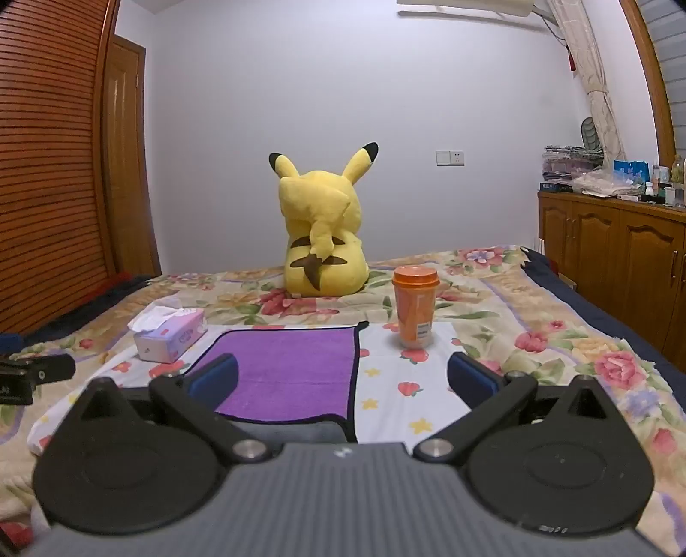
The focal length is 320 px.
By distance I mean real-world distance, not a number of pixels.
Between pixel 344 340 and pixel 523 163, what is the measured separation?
1751 millimetres

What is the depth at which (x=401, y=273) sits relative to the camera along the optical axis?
1.724 ft

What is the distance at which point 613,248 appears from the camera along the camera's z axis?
1.029 m

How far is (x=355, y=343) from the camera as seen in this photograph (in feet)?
1.887

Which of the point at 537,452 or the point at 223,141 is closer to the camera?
the point at 537,452

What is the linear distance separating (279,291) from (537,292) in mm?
775

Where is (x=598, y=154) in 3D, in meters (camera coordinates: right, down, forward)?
(1.450, -0.730, 1.268)

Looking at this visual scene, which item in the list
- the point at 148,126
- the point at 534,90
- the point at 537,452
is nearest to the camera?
the point at 537,452

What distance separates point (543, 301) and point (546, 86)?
173.0 cm

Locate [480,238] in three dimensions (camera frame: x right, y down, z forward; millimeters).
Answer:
(837, -265, 1829)

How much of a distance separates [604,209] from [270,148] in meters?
1.830

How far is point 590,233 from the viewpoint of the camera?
1199 mm

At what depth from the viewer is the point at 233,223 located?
6.236 ft

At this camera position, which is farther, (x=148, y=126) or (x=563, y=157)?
(x=148, y=126)

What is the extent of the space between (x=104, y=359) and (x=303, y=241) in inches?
24.19

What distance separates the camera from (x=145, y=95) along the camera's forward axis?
1.657 meters

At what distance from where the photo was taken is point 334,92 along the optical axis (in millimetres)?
1633

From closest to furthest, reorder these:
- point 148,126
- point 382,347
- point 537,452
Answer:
1. point 537,452
2. point 382,347
3. point 148,126

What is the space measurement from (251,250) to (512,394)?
1.993 meters

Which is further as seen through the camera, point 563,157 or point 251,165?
point 251,165

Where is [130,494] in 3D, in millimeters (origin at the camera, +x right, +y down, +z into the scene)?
(-36, 36, 35)

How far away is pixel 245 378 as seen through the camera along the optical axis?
48.0cm

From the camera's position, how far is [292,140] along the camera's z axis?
1.733m
